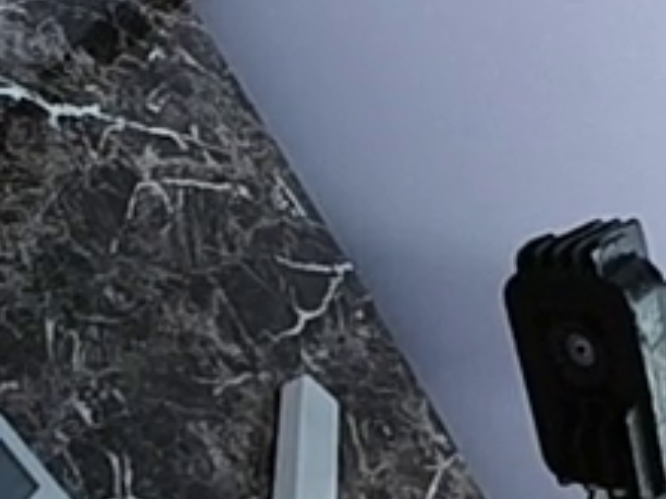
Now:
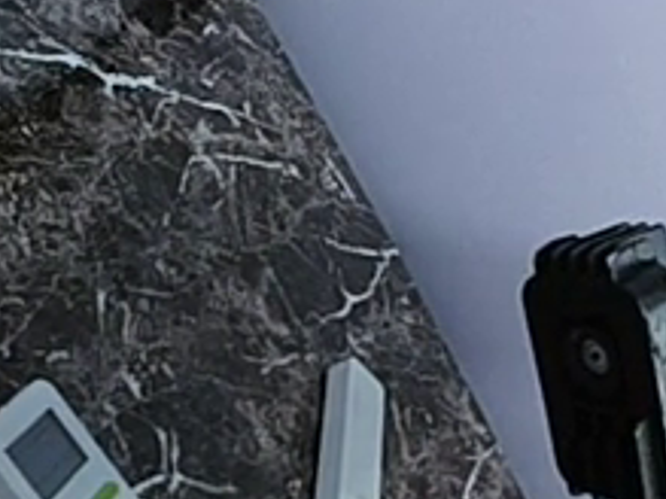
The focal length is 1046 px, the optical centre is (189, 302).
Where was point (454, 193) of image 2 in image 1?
[406, 205]
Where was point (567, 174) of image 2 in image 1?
[517, 182]
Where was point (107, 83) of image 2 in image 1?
[53, 114]
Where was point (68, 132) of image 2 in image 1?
[13, 164]
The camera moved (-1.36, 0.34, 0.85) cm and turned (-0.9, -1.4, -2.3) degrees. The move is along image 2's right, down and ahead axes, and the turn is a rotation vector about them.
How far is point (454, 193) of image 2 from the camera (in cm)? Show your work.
Match in image 1: (406, 205)
Lens distortion: too large to triangulate
Depth ≈ 87.2 cm
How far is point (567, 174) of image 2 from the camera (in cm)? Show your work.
Match in image 1: (517, 182)
Lens distortion: too large to triangulate
Depth ≈ 81.8 cm
